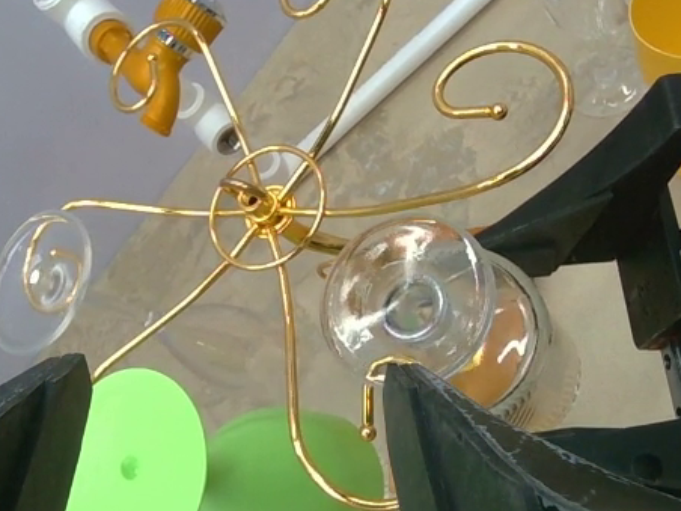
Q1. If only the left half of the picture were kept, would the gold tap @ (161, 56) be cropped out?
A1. no

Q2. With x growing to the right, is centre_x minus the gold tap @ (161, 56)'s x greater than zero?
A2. yes

